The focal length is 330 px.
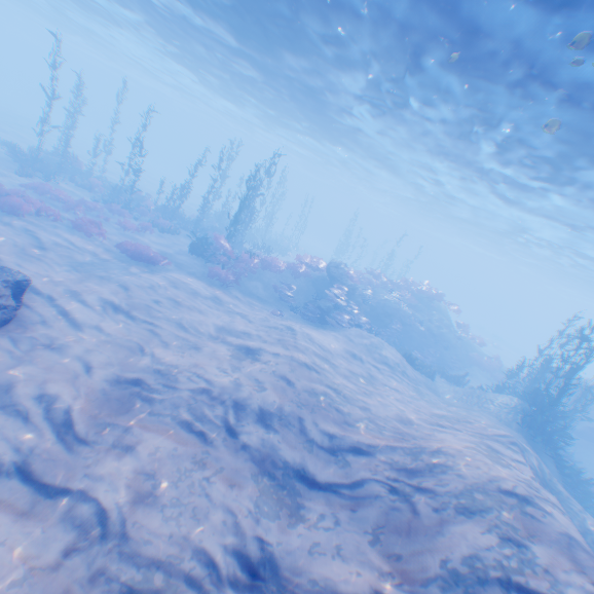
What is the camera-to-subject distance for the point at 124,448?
6477 mm

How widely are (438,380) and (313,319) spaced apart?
8.95 meters

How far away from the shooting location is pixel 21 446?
5.77 m

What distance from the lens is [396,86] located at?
49.9 feet

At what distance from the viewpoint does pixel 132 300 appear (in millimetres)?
12431

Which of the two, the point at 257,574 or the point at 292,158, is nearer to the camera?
the point at 257,574

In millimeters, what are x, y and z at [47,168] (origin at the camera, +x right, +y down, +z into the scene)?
(-18038, -9345, 22886)

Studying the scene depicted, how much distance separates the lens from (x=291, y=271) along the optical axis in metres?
22.6

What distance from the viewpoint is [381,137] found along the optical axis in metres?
23.8

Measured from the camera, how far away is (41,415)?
6499 millimetres

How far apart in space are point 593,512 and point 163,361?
1889 centimetres

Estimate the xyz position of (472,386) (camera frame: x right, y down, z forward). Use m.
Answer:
(11.16, 5.71, 21.61)

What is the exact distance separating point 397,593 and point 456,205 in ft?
117

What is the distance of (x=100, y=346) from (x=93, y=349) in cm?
26

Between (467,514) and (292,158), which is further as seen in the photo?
(292,158)

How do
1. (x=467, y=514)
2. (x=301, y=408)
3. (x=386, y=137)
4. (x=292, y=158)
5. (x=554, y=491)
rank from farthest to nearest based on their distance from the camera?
(x=292, y=158) > (x=386, y=137) > (x=554, y=491) > (x=301, y=408) > (x=467, y=514)

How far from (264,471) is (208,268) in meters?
14.0

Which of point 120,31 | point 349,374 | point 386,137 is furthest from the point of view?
point 120,31

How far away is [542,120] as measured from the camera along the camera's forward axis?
41.1ft

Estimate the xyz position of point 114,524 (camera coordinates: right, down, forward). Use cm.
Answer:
(-292, 363, 526)

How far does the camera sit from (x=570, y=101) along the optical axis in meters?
10.7

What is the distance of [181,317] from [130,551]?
869 centimetres

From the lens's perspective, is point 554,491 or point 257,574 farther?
point 554,491
